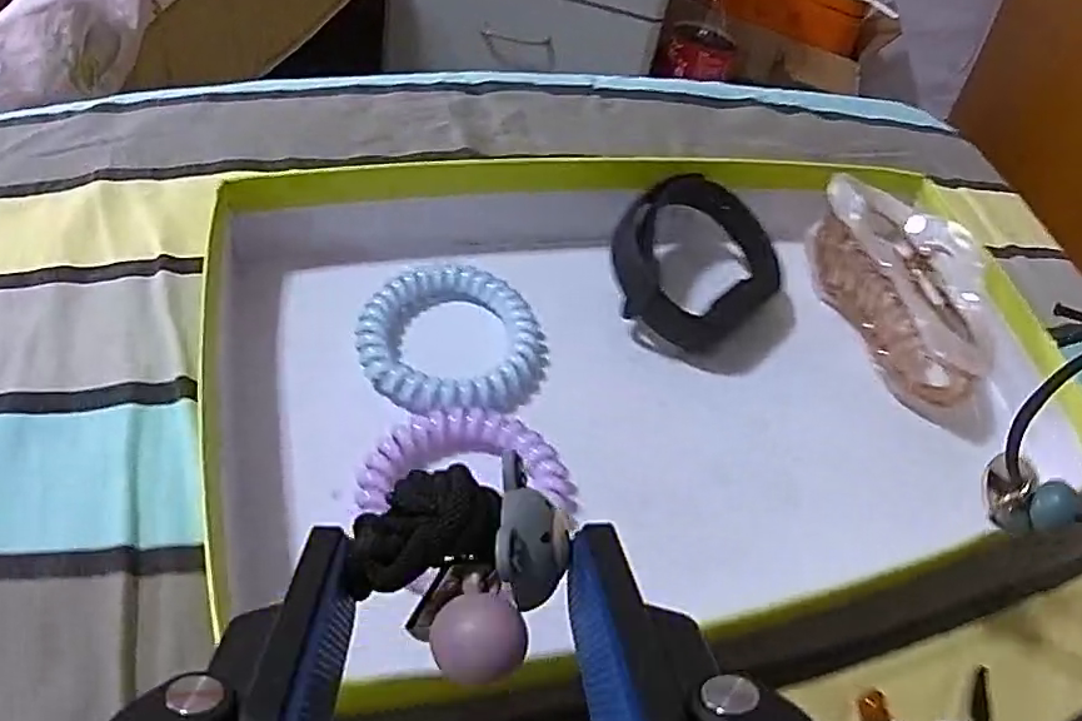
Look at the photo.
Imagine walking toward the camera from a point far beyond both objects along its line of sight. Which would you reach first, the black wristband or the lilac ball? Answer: the black wristband
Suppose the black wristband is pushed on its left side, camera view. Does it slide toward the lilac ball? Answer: no
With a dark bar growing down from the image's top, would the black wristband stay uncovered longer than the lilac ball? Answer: no
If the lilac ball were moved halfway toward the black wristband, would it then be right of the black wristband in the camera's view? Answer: no
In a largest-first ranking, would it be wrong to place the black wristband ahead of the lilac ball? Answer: no
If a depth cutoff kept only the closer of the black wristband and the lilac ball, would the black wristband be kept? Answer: no
